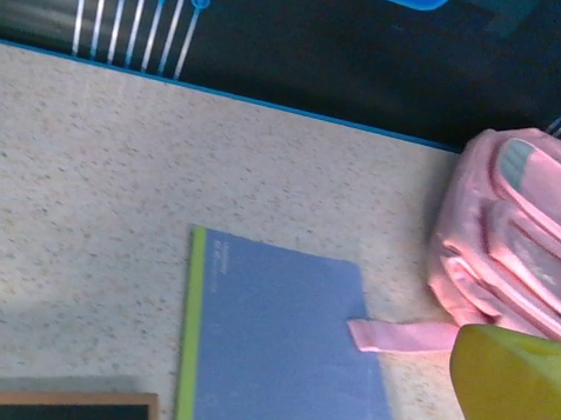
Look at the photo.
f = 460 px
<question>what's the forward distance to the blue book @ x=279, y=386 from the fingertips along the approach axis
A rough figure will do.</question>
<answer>14 centimetres from the fingertips.</answer>
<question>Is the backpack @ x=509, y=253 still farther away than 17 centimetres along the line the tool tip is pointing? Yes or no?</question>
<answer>yes</answer>
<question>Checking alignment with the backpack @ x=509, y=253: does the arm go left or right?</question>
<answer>Right, I think.</answer>
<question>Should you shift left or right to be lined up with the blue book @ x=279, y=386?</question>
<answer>Easy: right.</answer>
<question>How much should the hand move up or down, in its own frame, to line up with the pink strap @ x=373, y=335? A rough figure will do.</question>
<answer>Move 20 centimetres down.</answer>
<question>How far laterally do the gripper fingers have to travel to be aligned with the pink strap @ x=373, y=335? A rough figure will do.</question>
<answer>Probably 12 centimetres to the right.</answer>
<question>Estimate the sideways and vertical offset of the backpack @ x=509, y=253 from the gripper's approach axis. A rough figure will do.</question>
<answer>It's 23 centimetres to the right and 15 centimetres down in the gripper's frame.</answer>
